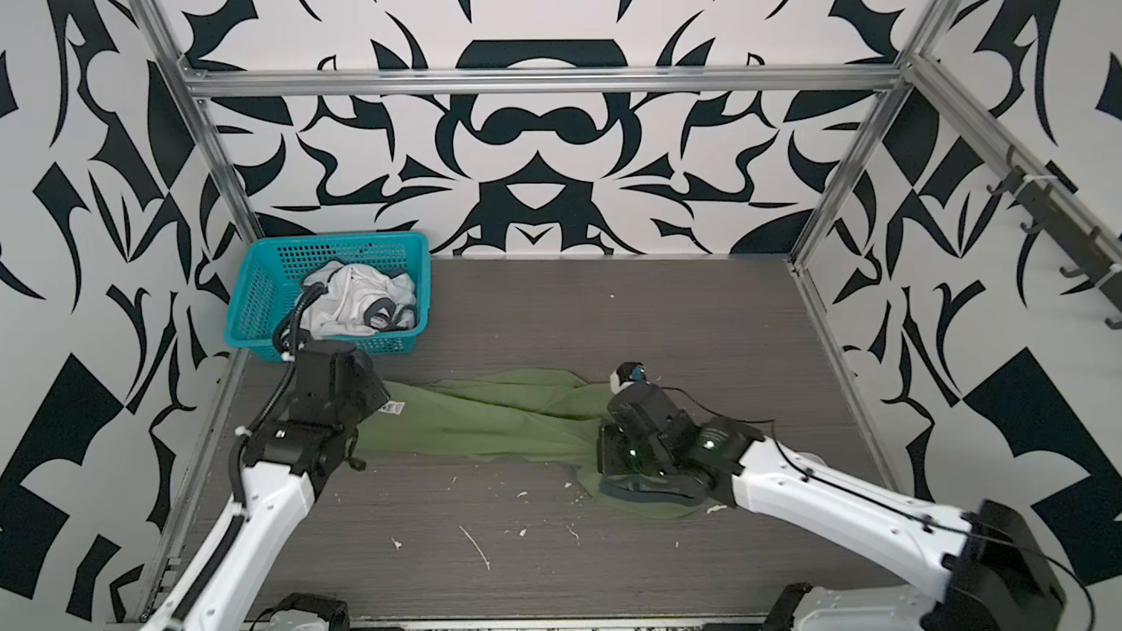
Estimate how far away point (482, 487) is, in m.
0.91
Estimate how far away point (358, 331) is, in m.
0.97
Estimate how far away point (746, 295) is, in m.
1.21
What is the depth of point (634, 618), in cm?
79.4
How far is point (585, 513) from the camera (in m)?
0.88
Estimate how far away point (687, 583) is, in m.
0.82
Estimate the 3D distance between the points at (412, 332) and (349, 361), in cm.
34.6
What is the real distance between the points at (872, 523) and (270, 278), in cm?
107.2
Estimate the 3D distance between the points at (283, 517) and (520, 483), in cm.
46.9
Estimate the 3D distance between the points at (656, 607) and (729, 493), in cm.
32.6
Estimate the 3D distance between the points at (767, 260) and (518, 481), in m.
0.77
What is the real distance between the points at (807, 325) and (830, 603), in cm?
65.9
